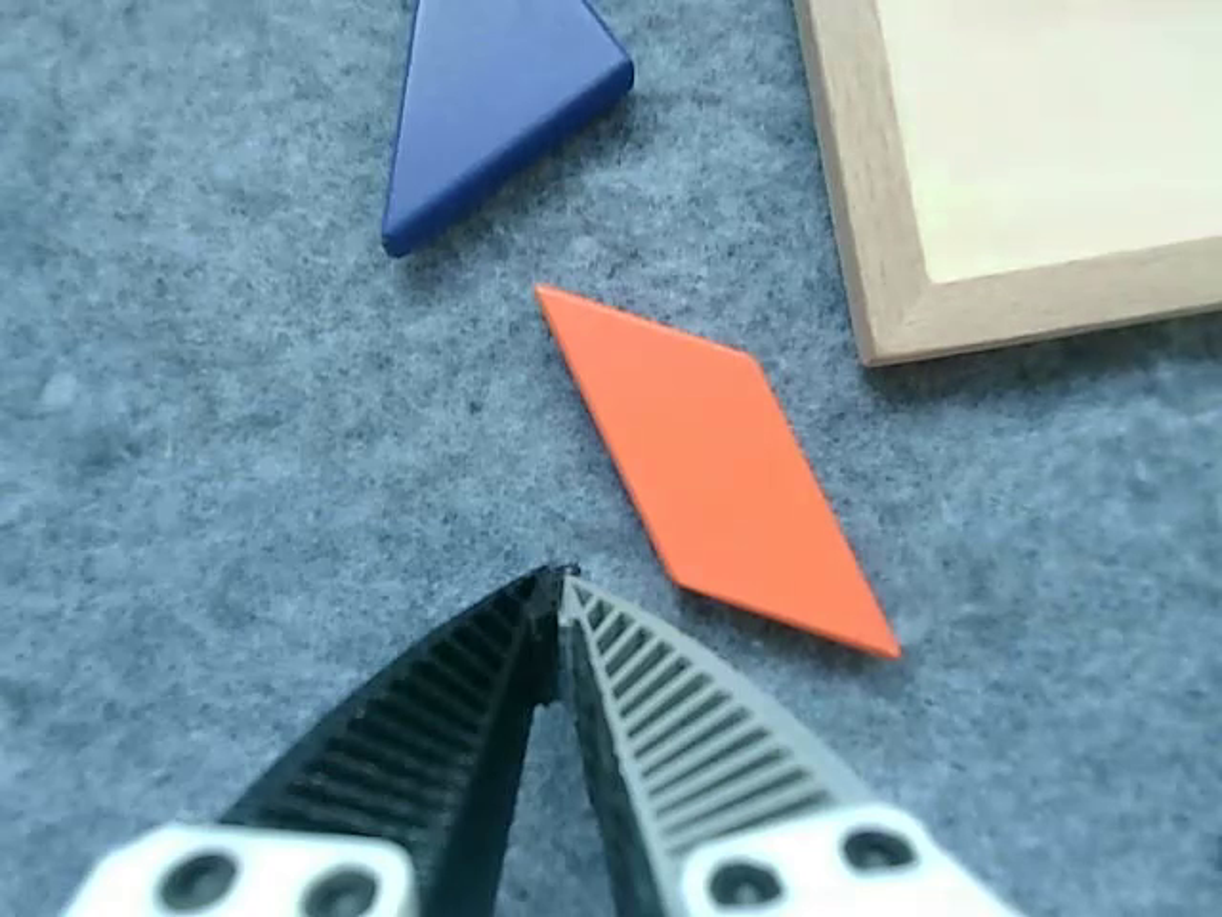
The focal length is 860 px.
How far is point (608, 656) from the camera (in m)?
0.103
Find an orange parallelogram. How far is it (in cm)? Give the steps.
Position in the image: (716, 469)
Endpoints: (636, 511), (793, 432)
Apparent size = √((793 - 636)² + (511 - 432)²) = 176 px
Actual size ≈ 2.5 cm
Distance from the camera = focal length × actual size / apparent size = 860 × 2.5 / 176 = 12.2 cm
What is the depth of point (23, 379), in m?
0.136
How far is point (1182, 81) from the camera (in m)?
0.129
